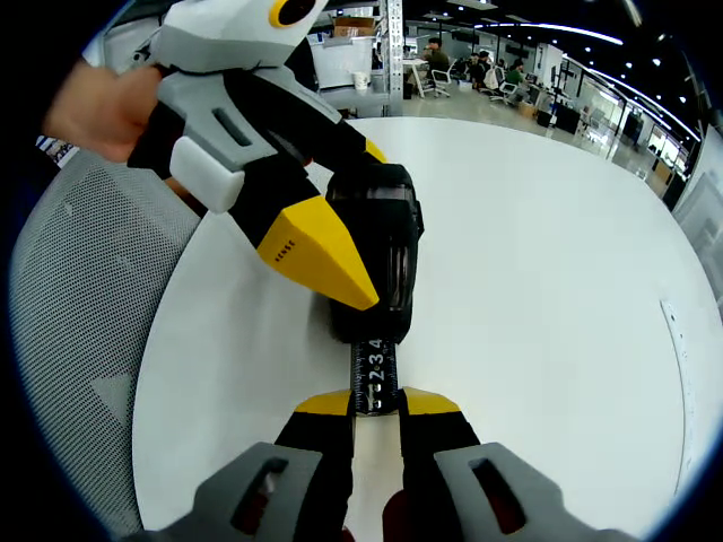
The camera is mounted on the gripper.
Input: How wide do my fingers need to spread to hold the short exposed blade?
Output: Best guess: 2.2 cm.
